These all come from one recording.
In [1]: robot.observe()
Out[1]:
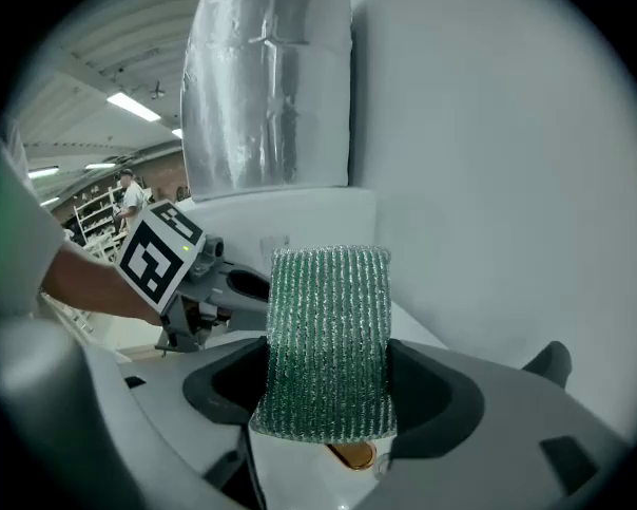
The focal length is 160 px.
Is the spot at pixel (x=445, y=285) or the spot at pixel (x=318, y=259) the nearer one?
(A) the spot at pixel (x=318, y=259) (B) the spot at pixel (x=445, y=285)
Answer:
(A) the spot at pixel (x=318, y=259)
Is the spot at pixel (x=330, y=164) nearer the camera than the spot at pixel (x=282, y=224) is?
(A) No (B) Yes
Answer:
(A) No
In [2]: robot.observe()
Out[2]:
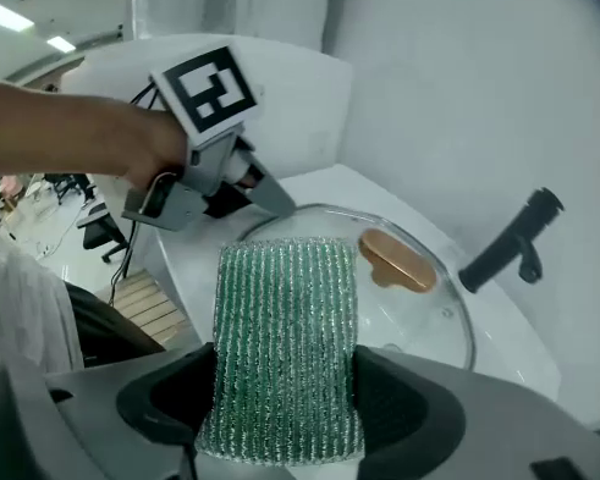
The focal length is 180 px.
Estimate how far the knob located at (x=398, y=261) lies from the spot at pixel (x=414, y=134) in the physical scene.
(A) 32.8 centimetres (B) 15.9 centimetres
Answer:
(A) 32.8 centimetres
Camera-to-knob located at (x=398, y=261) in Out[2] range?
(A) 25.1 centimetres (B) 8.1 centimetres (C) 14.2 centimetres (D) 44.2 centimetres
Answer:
(C) 14.2 centimetres
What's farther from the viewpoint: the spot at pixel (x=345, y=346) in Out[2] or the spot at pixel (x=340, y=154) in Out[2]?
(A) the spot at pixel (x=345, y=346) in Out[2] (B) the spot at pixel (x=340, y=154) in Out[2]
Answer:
(B) the spot at pixel (x=340, y=154) in Out[2]
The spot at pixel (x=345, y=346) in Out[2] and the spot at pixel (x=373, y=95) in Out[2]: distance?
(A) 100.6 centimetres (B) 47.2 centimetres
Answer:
(B) 47.2 centimetres
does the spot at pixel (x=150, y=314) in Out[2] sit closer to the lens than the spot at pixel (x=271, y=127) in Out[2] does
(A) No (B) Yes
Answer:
(A) No
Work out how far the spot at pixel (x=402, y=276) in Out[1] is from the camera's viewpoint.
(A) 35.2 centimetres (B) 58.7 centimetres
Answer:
(A) 35.2 centimetres
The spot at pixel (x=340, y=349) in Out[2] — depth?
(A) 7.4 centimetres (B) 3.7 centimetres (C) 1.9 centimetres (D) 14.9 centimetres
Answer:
(A) 7.4 centimetres
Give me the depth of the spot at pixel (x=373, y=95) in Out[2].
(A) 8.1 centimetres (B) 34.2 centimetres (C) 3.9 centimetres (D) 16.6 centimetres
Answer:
(B) 34.2 centimetres
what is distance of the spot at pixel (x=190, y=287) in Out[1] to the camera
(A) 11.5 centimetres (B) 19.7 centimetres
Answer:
(A) 11.5 centimetres
